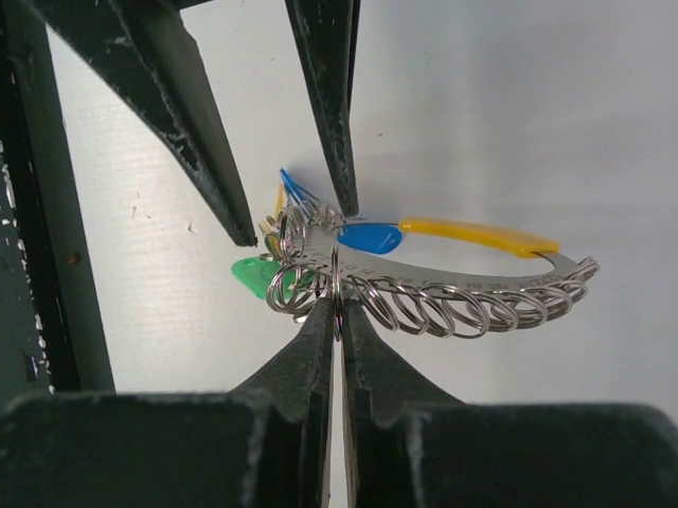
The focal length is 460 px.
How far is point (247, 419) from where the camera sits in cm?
3.3

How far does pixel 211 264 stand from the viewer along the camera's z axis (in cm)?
30.2

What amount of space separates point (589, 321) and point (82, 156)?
35.4 centimetres

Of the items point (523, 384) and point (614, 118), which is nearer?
point (614, 118)

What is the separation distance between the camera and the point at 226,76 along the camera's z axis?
0.28 m

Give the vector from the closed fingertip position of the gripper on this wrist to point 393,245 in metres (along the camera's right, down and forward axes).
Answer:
(0.036, -0.023, 0.145)

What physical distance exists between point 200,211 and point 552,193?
22.9cm

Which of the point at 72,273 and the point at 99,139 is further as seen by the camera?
the point at 72,273

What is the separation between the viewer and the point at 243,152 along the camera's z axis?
0.29 metres

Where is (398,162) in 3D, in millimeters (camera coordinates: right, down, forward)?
(38, -59, 292)

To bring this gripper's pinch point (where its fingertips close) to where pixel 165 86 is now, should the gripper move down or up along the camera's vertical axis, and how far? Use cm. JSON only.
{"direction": "up", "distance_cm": 5.7}

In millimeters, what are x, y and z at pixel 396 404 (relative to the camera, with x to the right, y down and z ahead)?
(9, 23, 70)

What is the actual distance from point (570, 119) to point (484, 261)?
0.11 metres

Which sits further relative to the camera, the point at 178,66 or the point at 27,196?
the point at 27,196

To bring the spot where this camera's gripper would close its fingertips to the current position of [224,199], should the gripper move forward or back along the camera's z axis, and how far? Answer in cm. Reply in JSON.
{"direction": "back", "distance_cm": 2.0}

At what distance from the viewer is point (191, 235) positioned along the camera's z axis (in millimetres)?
299

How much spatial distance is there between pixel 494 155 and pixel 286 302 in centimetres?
18.8

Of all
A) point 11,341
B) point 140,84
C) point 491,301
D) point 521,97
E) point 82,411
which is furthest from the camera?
point 11,341

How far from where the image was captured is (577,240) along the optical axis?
0.985ft

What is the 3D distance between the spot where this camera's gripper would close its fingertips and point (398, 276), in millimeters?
22

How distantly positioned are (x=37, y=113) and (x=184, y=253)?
13.4cm

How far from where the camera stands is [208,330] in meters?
0.31

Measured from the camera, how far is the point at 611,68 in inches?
11.15

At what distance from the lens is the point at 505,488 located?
30 mm

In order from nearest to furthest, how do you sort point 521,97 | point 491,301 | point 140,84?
point 140,84 → point 491,301 → point 521,97

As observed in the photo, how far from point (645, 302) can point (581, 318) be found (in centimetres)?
4.6

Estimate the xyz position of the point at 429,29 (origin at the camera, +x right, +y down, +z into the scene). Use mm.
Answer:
(56, -139, 279)
